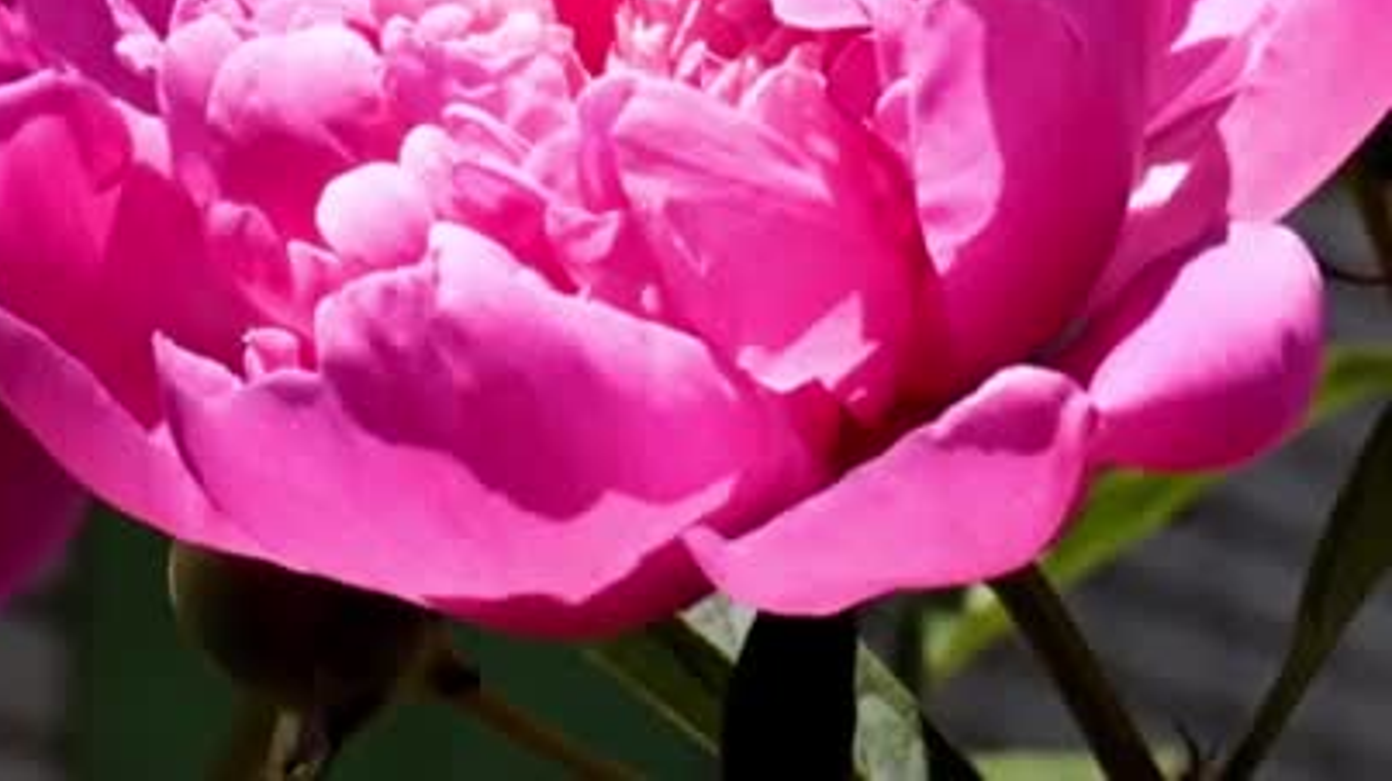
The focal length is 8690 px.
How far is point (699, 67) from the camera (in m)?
0.883
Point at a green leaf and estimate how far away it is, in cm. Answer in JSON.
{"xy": [671, 675], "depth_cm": 99.5}
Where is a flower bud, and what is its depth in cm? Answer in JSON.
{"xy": [298, 634], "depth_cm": 93.7}
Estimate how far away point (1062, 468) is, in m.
0.837
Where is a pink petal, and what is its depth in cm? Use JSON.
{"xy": [485, 444], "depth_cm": 84.3}
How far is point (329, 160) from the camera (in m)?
0.879
